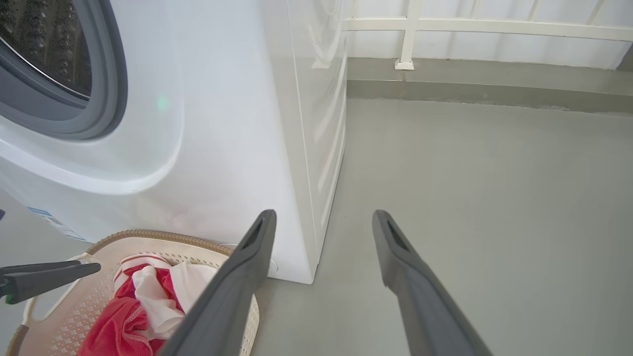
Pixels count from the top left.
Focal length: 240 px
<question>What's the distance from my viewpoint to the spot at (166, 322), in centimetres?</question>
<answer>34.5 cm.</answer>
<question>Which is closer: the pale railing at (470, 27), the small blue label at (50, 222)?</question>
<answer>The small blue label.</answer>
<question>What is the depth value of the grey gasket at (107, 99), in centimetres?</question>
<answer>24.1 cm.</answer>
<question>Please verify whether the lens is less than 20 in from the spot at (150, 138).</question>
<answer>Yes.</answer>
